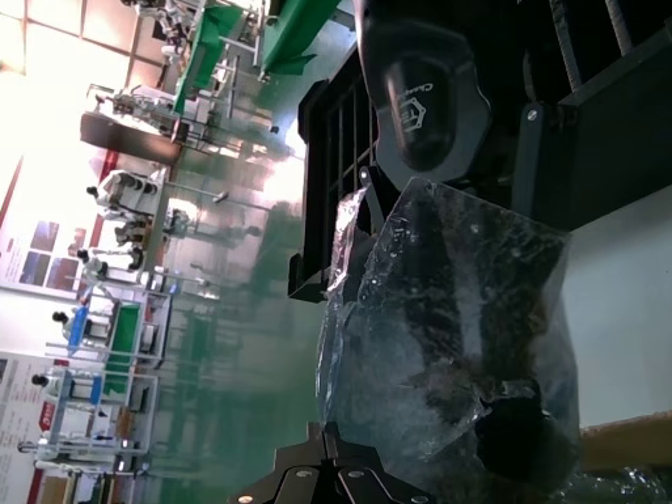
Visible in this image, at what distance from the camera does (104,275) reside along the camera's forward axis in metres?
6.604

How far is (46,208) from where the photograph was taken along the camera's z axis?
24.432 ft

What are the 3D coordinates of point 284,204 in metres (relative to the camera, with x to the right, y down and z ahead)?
(-0.371, -0.339, 3.697)

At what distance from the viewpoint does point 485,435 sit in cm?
18.5

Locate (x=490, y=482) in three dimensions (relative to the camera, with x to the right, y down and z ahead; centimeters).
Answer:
(5.5, 8.3, 18.7)

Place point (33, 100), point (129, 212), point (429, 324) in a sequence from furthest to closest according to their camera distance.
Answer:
1. point (33, 100)
2. point (129, 212)
3. point (429, 324)

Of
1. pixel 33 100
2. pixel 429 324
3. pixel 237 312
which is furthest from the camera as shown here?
pixel 33 100

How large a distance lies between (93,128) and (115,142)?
0.343 meters

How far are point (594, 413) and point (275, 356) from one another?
2884mm

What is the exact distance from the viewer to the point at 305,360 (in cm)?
282.7

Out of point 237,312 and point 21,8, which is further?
point 21,8

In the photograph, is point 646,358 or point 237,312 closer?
point 646,358

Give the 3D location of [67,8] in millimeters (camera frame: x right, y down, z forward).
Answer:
(-3919, -3561, 7195)

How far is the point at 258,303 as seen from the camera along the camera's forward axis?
3710 millimetres

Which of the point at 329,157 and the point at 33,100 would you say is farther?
the point at 33,100

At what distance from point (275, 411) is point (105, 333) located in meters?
4.153

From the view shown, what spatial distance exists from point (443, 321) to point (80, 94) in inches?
357.28

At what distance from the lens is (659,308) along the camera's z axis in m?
0.414

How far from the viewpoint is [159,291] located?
6.814m

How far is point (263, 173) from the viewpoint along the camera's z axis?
4.381 metres

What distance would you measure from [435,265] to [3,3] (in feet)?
29.348

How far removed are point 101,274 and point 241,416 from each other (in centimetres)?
398.5

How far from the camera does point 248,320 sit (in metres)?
3.844
